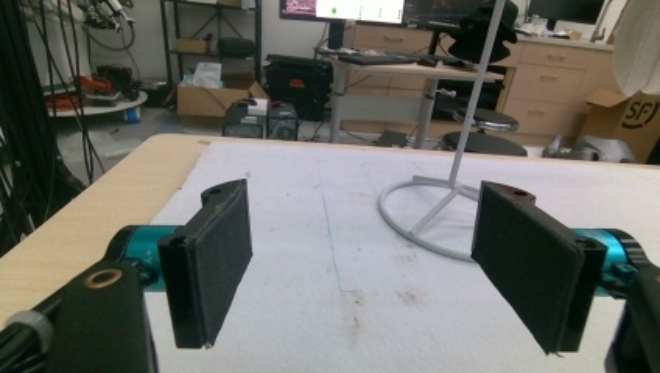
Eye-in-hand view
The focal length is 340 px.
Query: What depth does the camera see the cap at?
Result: 22.7 cm
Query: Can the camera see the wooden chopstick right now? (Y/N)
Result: N
